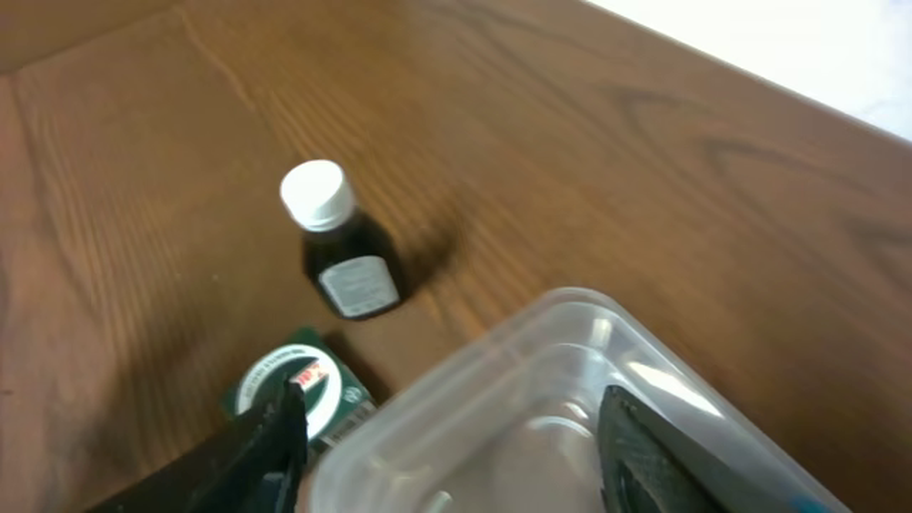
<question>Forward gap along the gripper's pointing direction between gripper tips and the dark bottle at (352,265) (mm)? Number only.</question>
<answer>151</answer>
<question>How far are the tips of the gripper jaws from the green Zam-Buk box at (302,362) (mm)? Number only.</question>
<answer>184</answer>
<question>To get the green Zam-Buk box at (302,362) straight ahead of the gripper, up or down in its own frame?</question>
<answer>down</answer>
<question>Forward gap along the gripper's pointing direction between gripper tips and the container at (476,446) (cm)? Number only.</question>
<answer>11.1</answer>
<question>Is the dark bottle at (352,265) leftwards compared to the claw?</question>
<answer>yes</answer>
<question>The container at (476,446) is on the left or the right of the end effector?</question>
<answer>right</answer>
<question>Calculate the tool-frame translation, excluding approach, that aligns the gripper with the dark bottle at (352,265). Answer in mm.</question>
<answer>left 54, down 37</answer>
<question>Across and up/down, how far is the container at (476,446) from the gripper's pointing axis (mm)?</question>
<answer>right 13, down 126</answer>
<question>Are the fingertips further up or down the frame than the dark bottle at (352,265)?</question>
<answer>down</answer>
